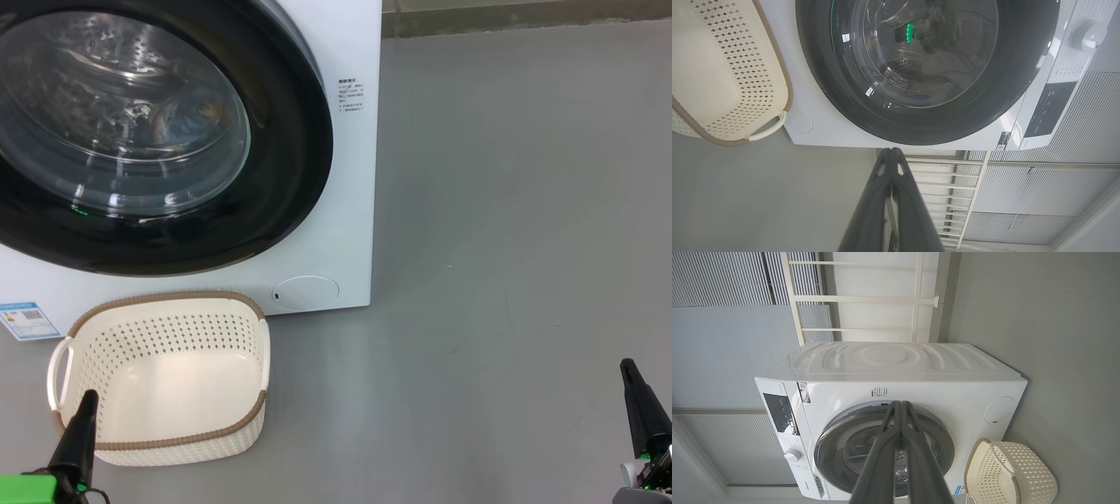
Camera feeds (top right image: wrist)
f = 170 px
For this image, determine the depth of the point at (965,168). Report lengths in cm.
In camera coordinates, the point at (965,168) has a depth of 152.9 centimetres.
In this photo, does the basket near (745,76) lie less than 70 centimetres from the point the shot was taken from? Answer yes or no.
yes
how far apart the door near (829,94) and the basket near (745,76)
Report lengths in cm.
The real-world distance between the door near (829,94) and the basket near (745,76) is approximately 21.3 centimetres.
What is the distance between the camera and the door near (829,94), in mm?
The door near (829,94) has a depth from the camera of 380 millimetres.
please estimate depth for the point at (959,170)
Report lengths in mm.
In this image, the depth of the point at (959,170) is roughly 1555 millimetres.
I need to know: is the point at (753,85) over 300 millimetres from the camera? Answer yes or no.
yes
